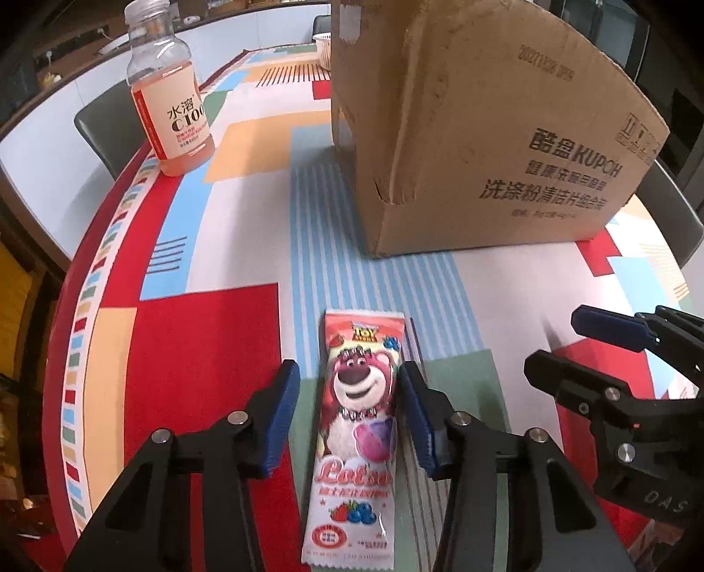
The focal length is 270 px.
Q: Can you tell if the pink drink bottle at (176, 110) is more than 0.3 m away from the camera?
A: no
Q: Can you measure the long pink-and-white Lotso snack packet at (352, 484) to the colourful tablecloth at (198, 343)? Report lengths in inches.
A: ~4.1 in
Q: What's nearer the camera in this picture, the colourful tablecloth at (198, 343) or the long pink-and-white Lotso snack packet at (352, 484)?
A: The long pink-and-white Lotso snack packet is the nearer one.
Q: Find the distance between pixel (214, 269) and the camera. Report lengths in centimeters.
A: 15.2 cm.
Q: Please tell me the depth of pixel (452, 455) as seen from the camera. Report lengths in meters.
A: It's roughly 0.067 m from the lens.
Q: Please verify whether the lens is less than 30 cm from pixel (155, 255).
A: yes
